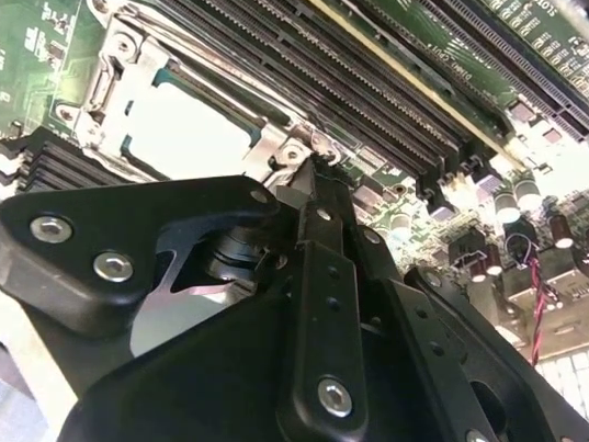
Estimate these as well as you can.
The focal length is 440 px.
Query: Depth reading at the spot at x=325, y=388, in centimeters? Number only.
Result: 6.4
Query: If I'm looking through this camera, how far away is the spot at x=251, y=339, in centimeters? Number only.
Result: 7.5
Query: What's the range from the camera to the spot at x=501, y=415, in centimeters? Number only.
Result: 8.9
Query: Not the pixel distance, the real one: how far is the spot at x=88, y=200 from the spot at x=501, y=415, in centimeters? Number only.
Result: 9.2
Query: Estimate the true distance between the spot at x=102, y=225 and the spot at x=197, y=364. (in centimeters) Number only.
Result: 3.1
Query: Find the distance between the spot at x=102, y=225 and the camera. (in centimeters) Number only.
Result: 7.7
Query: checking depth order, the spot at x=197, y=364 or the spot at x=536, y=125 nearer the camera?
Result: spot at x=197, y=364
